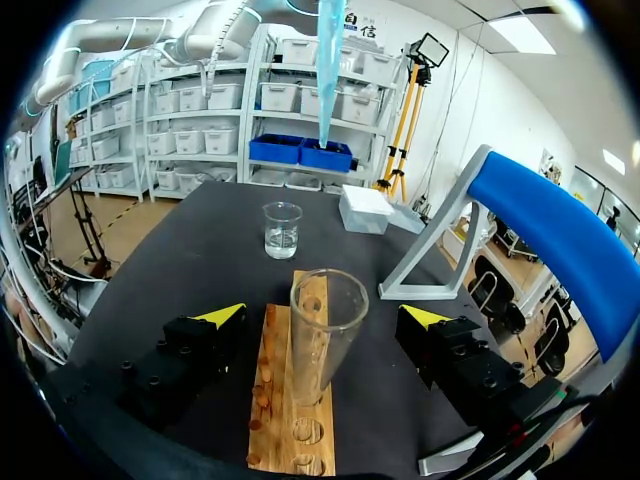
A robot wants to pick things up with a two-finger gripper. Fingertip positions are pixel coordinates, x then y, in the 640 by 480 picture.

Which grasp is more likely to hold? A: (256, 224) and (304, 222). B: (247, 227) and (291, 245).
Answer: A

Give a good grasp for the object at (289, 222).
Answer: [[256, 224], [306, 228]]

